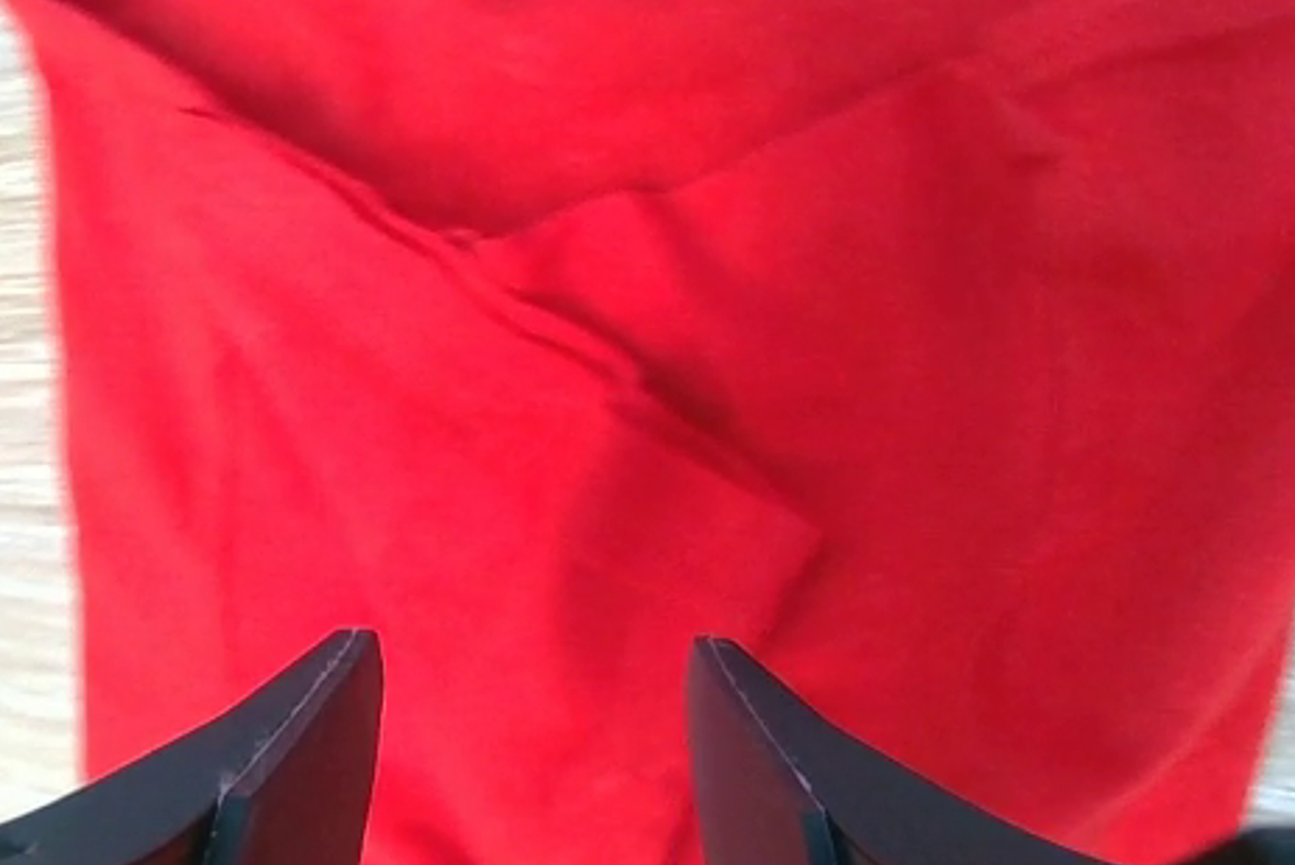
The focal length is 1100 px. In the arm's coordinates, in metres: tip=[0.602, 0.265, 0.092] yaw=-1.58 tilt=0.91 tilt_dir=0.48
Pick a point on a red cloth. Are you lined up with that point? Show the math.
Red cloth: at (874, 267)
Going straight down, the gripper lands at: (683, 601)
Offset right in the picture ≈ 0.029 m
Offset up in the picture ≈ 0.056 m
Picture right, in the arm's axes = (cos(yaw), sin(yaw)) = (cos(-1.58), sin(-1.58)) = (-0.009, -1.000)
Picture up, in the arm's axes = (-sin(yaw), cos(yaw)) = (1.000, -0.009)
Move = offset right × picture right + offset up × picture up = 0.029 × (-0.009, -1.000) + 0.056 × (1.000, -0.009) = (0.056, -0.030) m
Goal = tip + move = (0.602, 0.265) + (0.056, -0.030) = (0.658, 0.235) m
Distance to move = √(0.056² + (-0.030)²) = 0.064 m
Lined up (within 0.02 m)? 0.064 ≥ 0.02, so no
